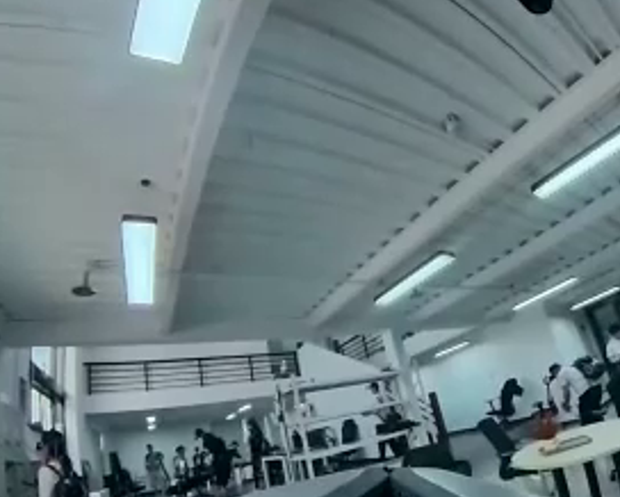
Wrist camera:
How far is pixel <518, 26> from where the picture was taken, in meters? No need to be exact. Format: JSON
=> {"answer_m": 1.52}
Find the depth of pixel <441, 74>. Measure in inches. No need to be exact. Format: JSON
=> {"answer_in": 71}
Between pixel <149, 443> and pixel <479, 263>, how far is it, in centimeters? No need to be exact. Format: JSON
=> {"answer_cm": 695}
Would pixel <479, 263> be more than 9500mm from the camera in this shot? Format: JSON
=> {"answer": false}
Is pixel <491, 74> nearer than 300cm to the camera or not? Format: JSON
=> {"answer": true}
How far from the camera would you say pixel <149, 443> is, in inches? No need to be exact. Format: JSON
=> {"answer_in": 242}
